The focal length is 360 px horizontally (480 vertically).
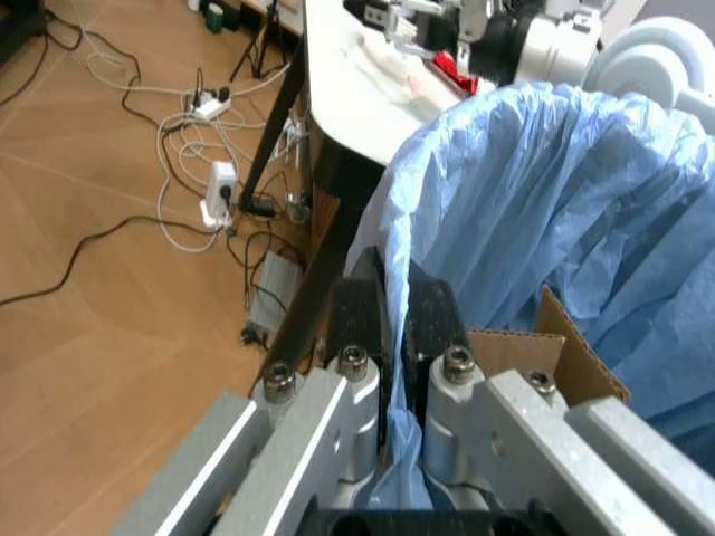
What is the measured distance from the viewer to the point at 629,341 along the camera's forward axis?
20.7cm

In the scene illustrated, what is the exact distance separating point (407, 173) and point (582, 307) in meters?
0.146

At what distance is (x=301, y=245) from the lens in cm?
136.5

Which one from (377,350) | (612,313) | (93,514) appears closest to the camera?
(377,350)

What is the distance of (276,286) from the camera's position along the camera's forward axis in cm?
115.4

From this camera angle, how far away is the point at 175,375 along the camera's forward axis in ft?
2.937

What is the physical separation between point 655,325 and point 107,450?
0.920 meters

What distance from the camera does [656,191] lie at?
0.184 metres

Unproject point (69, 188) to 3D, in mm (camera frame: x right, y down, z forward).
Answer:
(-825, -176, 1035)

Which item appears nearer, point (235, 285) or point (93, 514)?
point (93, 514)

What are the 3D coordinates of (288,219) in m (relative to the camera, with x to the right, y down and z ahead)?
(-0.256, -0.146, 1.408)

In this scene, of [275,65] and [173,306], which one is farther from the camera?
[275,65]

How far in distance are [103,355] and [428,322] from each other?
3.194ft

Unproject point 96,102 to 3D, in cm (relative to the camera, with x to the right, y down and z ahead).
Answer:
(-91.7, -44.5, 126.9)

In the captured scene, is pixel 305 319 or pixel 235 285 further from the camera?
pixel 235 285

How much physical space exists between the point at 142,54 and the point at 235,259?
93.2 cm

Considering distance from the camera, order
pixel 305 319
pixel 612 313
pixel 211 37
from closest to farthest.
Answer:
1. pixel 612 313
2. pixel 305 319
3. pixel 211 37

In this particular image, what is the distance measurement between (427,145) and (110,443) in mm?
880

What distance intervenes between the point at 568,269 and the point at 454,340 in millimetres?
151

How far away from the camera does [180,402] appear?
869 millimetres

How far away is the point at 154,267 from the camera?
1.028 metres

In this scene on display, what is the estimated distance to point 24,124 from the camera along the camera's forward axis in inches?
42.61

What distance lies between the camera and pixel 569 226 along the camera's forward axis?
200mm
